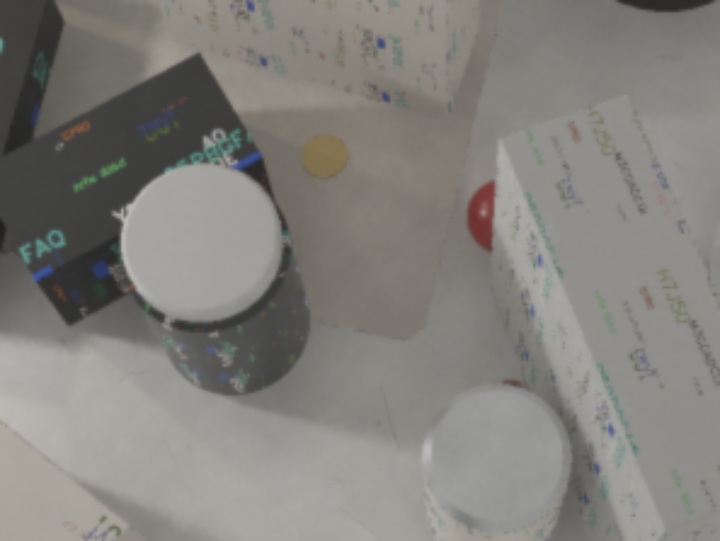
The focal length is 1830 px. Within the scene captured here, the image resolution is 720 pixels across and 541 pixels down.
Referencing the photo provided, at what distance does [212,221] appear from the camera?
818 millimetres

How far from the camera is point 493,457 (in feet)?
2.645

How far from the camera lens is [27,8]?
0.971 meters

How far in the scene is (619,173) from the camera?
742 mm

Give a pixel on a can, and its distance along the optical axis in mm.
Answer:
(495, 476), 804 mm
